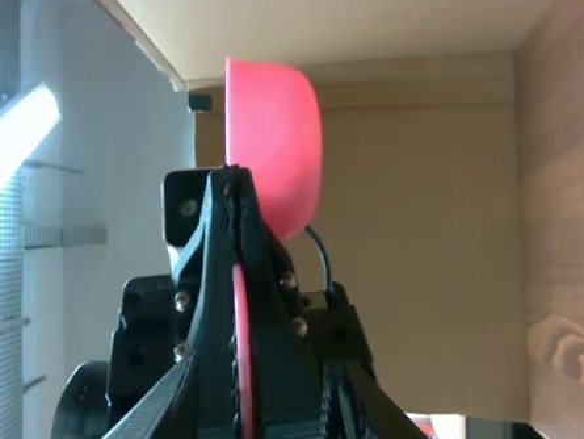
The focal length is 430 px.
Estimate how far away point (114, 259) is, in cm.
271.6
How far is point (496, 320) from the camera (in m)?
0.899
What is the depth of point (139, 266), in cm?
268.8
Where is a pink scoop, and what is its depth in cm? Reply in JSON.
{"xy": [274, 133], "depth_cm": 14.5}
